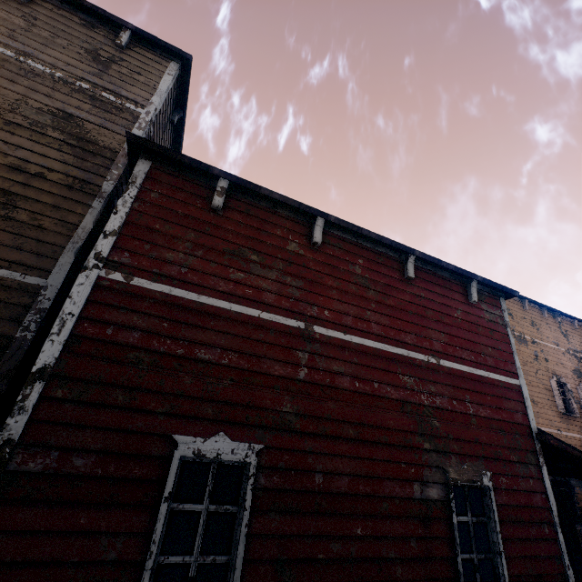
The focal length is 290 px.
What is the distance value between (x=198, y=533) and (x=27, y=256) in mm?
4250

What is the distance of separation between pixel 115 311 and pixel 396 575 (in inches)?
187

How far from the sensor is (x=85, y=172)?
4.96m

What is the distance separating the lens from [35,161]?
4.68 m

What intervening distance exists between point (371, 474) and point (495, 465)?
2568mm

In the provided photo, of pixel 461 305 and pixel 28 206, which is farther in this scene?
pixel 461 305

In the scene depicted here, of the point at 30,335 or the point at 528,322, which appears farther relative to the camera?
the point at 528,322

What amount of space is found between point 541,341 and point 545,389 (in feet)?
8.13

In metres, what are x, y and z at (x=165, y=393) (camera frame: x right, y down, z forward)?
(-1.46, 1.19, 3.38)

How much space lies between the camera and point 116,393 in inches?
126

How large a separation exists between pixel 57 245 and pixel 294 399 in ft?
13.6

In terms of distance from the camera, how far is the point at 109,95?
5734mm

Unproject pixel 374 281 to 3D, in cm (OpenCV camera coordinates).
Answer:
(156, -18, 545)

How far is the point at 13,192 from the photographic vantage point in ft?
14.4

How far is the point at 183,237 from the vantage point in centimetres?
421

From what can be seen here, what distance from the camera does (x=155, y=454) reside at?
3.11 meters

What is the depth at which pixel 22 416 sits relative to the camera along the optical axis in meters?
2.79

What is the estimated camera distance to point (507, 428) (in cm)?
538

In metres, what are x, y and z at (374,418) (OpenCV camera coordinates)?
(1.24, 1.90, 4.32)

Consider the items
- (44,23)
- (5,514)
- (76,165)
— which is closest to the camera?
(5,514)

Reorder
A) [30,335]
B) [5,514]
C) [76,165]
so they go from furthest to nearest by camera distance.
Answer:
[76,165], [30,335], [5,514]

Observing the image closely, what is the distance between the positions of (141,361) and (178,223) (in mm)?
2016

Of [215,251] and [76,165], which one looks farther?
[76,165]
